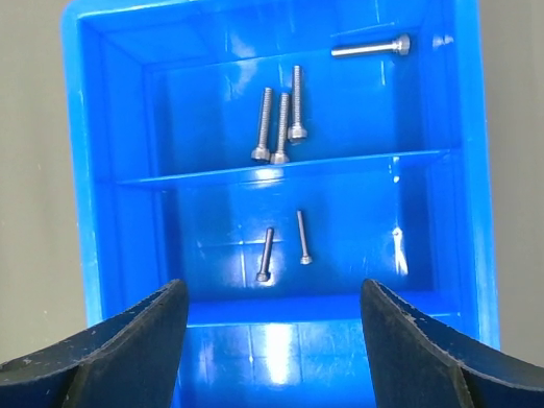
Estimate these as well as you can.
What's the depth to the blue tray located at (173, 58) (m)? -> 0.261
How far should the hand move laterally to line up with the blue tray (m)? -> left by 0.066
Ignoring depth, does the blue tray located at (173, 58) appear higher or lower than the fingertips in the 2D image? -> higher
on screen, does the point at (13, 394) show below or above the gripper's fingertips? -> below
